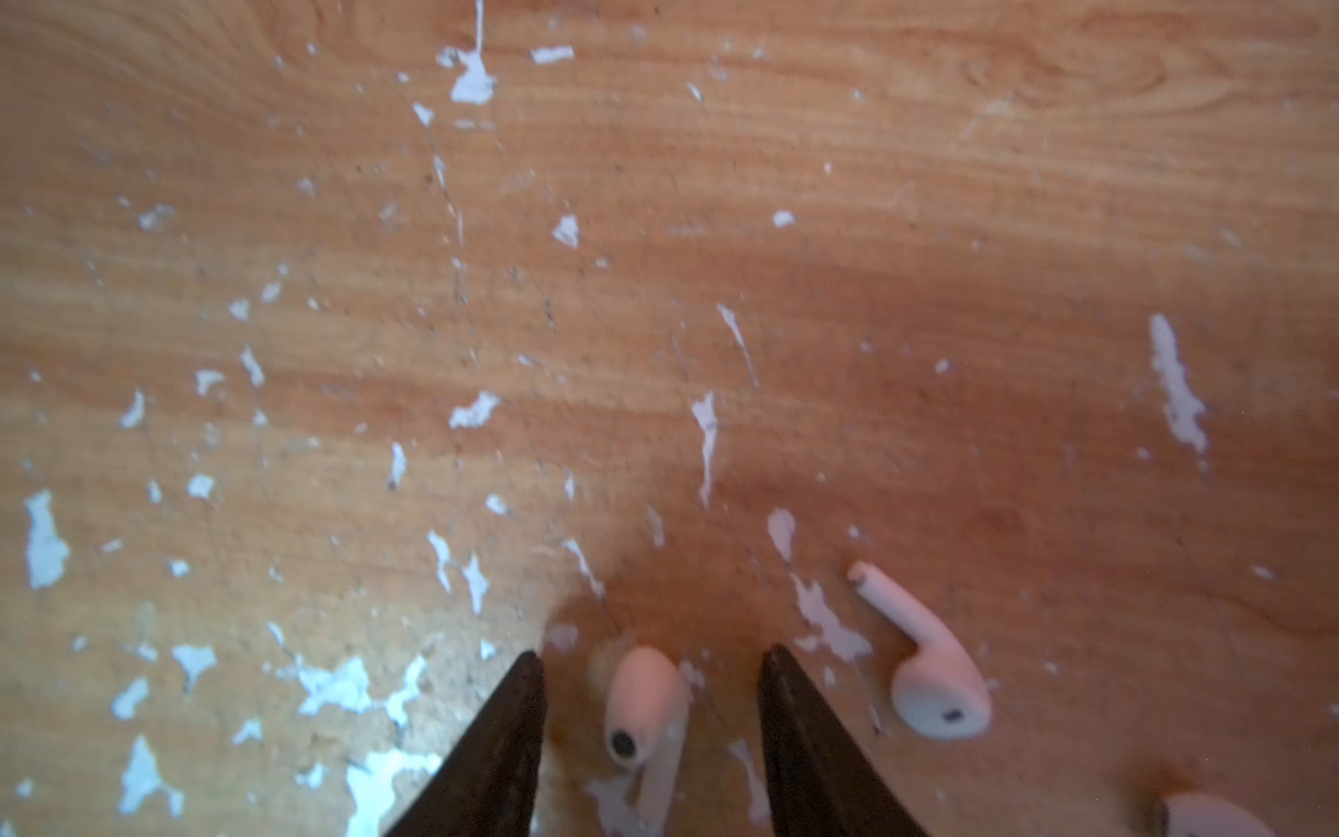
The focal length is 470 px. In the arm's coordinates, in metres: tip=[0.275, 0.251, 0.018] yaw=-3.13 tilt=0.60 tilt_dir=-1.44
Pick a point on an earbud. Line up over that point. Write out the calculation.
Earbud: pixel (645, 702)
Where the gripper would land: (649, 668)
Error right in the picture ≈ -0.001 m
Error up in the picture ≈ -0.006 m
Picture right, in the arm's axes = (cos(yaw), sin(yaw)) = (cos(-3.13), sin(-3.13)) = (-1.000, -0.012)
Picture up, in the arm's axes = (-sin(yaw), cos(yaw)) = (0.012, -1.000)
Move = error right × picture right + error up × picture up = -0.001 × (-1.000, -0.012) + (-0.006) × (0.012, -1.000) = (0.001, 0.006) m
Target = tip + move = (0.275, 0.251) + (0.001, 0.006) = (0.276, 0.257) m
Distance to move = √(0.001² + 0.006²) = 0.006 m
Lined up before the move (within 0.02 m)? 0.006 < 0.02, so yes
